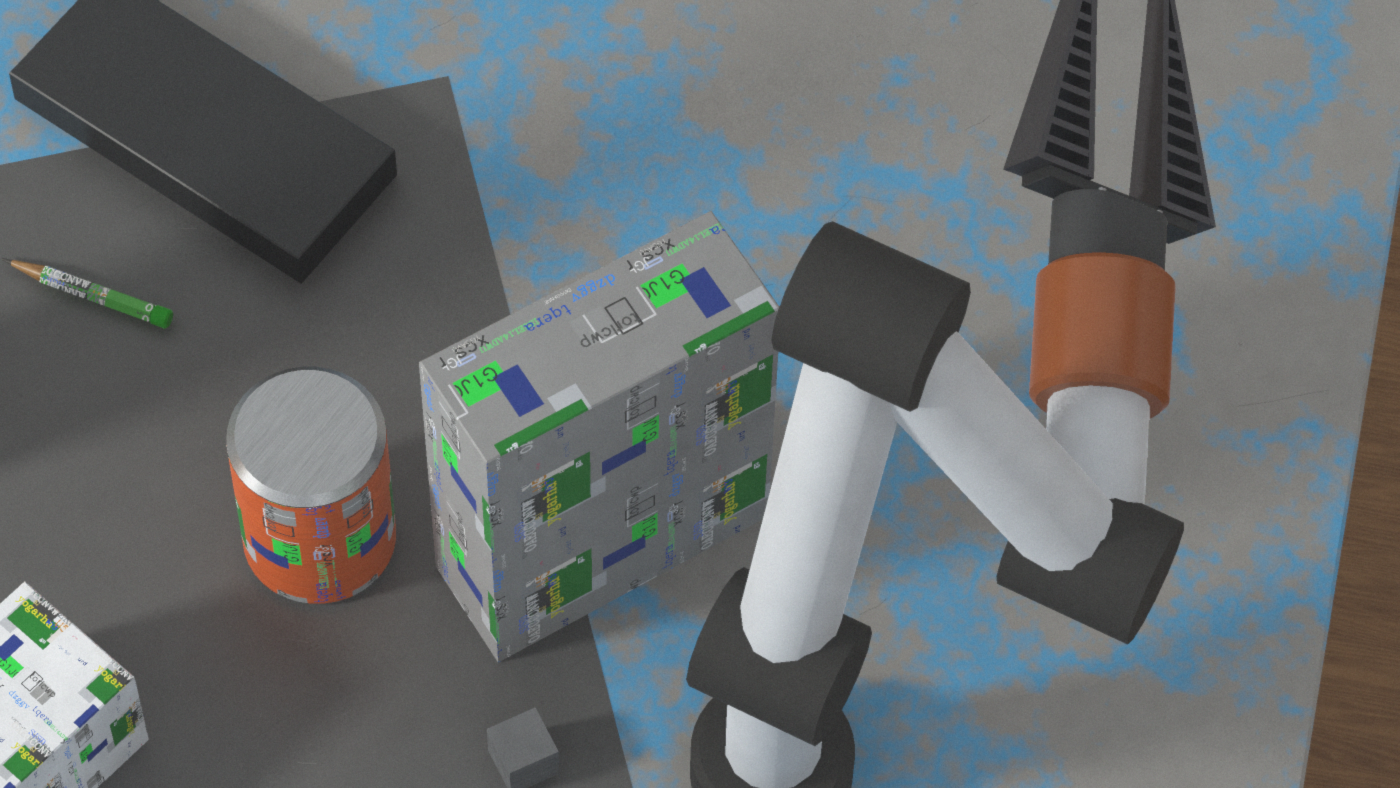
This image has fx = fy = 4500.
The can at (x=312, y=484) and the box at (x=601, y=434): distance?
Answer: That's roughly 0.15 meters.
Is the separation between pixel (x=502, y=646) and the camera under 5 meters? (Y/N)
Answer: Y
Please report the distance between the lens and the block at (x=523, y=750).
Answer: Depth: 2.10 meters.
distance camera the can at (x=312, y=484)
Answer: Looks like 2.07 meters.
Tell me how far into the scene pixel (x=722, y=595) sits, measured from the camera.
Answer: That's 1.99 meters.
